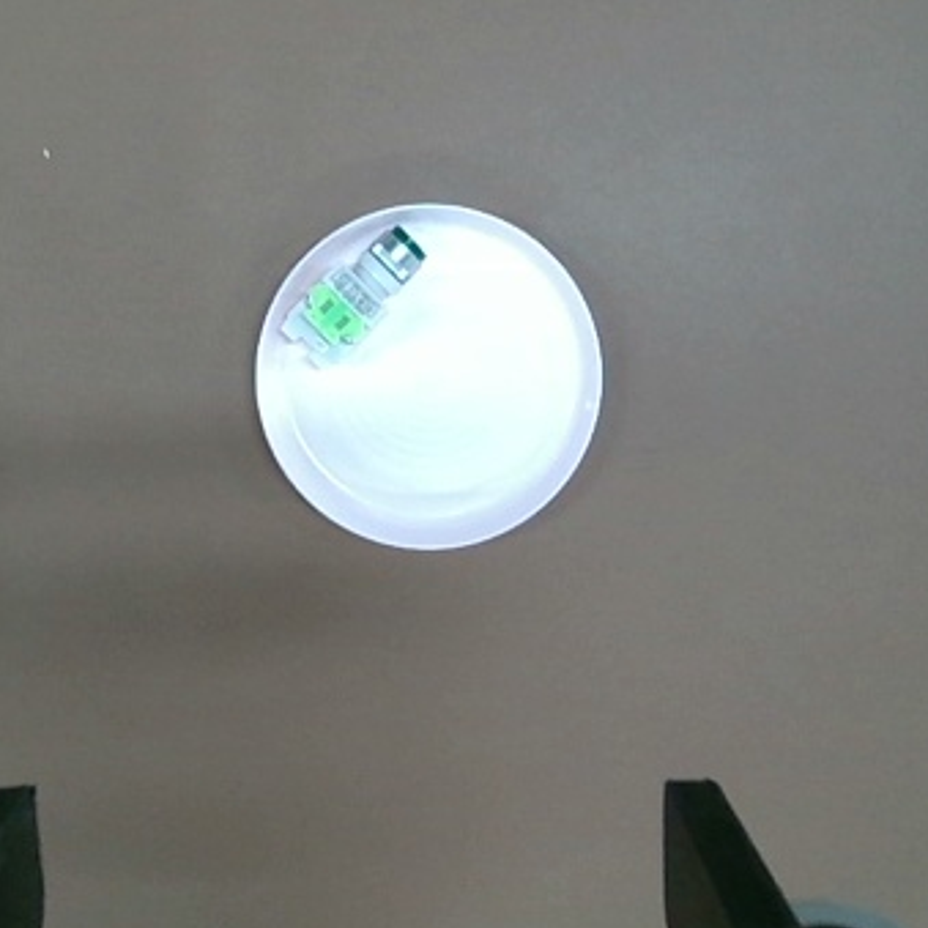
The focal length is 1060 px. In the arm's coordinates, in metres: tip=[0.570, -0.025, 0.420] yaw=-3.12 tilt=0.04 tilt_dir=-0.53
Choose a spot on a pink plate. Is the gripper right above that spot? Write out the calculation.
Pink plate: pixel (455, 417)
Spot straight below the gripper: (424, 455)
Offset right in the image: about 0.017 m
Offset up in the image: about 0.021 m
Image right, in the arm's axes = (cos(yaw), sin(yaw)) = (cos(-3.12), sin(-3.12)) = (-1.000, -0.022)
Image up, in the arm's axes = (-sin(yaw), cos(yaw)) = (0.022, -1.000)
Move = offset right * image right + offset up * image up = 0.017 * (-1.000, -0.022) + 0.021 * (0.022, -1.000) = (-0.017, -0.021) m
New position = tip + move = (0.570, -0.025) + (-0.017, -0.021) = (0.553, -0.046) m
Distance to move = sqrt((-0.017)^2 + (-0.021)^2) = 0.027 m
Lined up (within 0.02 m)? 0.027 >= 0.02, so no
